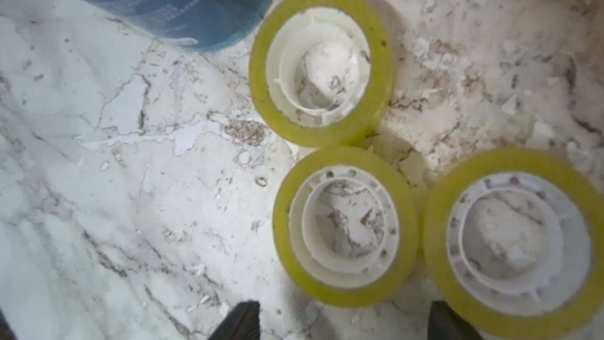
Along the tool's up/down axis, how far is the glossy yellow-green tape roll near (320, 18) from the gripper's pointing line (millimetres)?
81 mm up

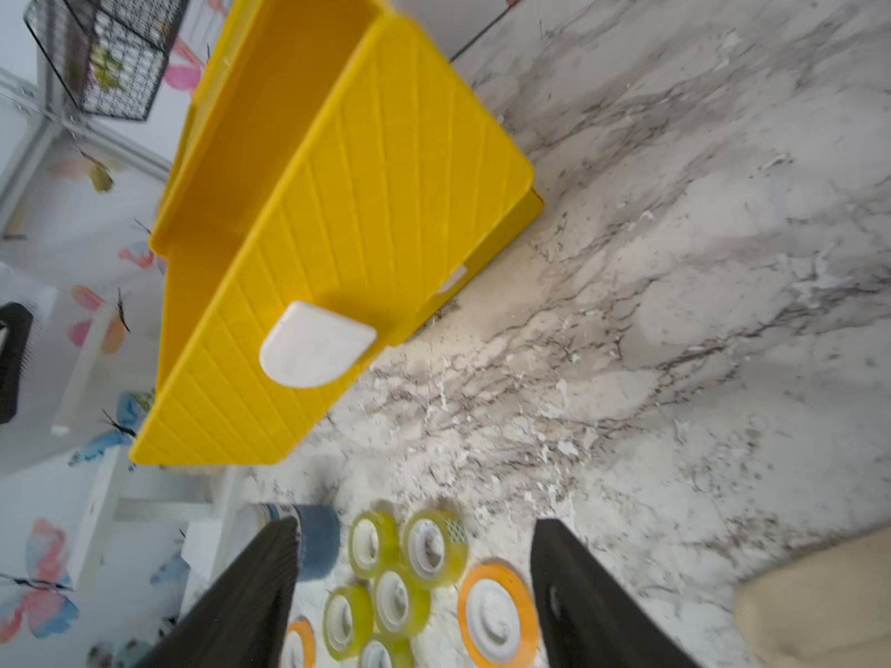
Along the tool's up/down axis, how far is the yellow plastic drawer near (350, 179) from the gripper's pointing line (millimetres)?
77 mm up

